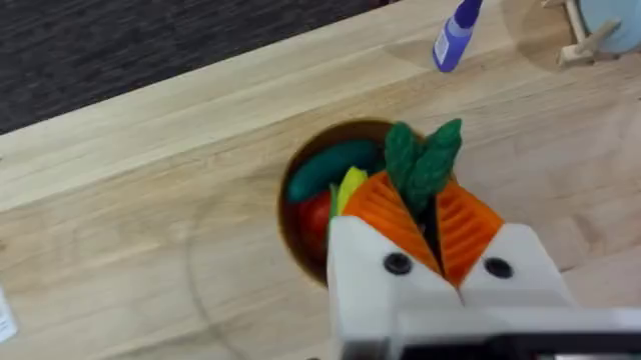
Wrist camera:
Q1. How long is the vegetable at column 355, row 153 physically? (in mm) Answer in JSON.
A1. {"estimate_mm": 88}

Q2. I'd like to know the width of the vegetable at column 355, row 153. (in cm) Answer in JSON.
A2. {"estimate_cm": 2.8}

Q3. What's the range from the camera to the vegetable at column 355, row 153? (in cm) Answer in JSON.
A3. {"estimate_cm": 31.7}

